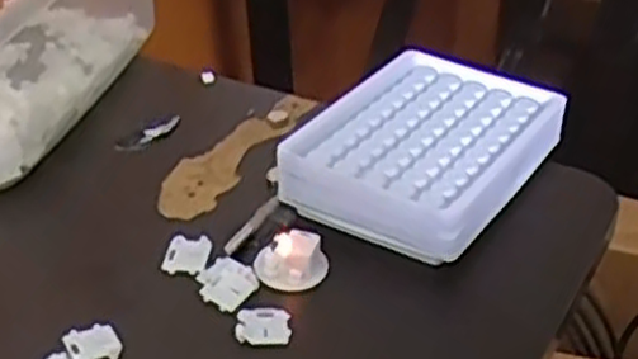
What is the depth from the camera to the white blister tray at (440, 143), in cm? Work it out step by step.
Opposite edges: (277, 194), (567, 99)
Physical size across the line of sight: about 15.5 cm
Size in the image = sqrt((567 - 277)^2 + (194 - 99)^2) = 305 px
Focal length: about 920 px
Depth = focal length * physical size / size in the image = 920 * 15.5 / 305 = 46.8 cm
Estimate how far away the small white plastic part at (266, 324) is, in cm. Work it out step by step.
Opposite edges: (234, 330), (291, 330)
Physical size across the line of sight: about 2.5 cm
Size in the image = 291 - 234 = 57 px
Depth = focal length * physical size / size in the image = 920 * 2.5 / 57 = 40.4 cm
